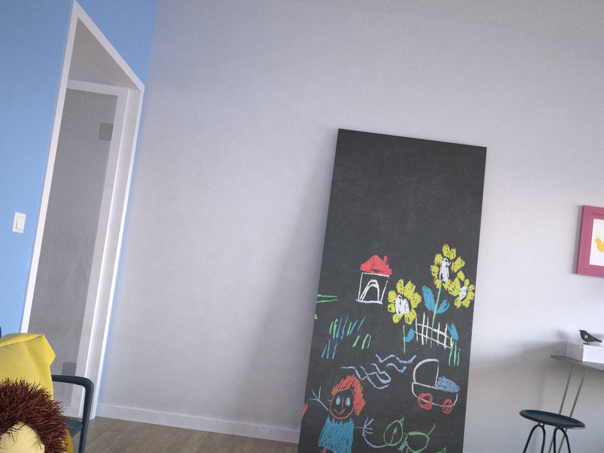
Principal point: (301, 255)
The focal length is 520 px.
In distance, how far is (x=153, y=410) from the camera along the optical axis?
3295 mm

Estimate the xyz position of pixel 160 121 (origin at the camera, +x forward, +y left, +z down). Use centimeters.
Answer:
(340, 92, -87)

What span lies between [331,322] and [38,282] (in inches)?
71.6

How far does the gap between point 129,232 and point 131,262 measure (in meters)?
0.20

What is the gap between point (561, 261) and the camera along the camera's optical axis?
10.9 feet

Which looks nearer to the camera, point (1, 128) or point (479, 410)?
point (1, 128)

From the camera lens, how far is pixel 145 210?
3369mm

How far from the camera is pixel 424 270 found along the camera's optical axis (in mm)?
3218

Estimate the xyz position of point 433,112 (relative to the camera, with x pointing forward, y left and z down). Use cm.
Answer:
(339, -86, -93)

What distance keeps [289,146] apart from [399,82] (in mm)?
832

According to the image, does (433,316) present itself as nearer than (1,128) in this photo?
No

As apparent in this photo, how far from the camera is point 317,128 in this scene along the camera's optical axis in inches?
134

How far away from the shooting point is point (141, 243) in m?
3.36

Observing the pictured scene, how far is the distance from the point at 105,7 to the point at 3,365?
2.26 meters

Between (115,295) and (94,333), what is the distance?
269 millimetres

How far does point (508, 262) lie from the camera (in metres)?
3.33

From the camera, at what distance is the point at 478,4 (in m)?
3.04

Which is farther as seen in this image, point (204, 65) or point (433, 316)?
point (204, 65)

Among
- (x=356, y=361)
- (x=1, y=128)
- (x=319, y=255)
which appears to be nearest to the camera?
(x=1, y=128)

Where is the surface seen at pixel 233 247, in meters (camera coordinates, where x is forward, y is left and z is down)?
(3.35, 0.44, -0.05)

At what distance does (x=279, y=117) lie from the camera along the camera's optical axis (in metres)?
3.40

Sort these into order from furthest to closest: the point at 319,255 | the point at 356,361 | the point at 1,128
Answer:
the point at 319,255, the point at 356,361, the point at 1,128

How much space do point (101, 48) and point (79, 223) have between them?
3.52ft
